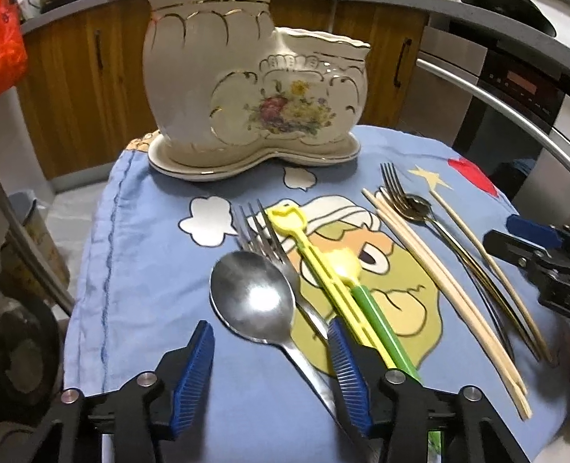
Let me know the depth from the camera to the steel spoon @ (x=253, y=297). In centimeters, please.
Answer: 13.3 cm
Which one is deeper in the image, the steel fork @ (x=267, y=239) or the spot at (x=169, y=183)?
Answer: The spot at (x=169, y=183)
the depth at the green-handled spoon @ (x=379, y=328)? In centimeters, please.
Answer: 13.2 cm
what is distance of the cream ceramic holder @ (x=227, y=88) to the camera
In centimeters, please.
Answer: 14.4 cm
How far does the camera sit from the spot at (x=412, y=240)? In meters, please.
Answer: 0.191 m
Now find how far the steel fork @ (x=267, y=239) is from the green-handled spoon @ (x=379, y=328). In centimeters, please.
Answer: 8.6 cm
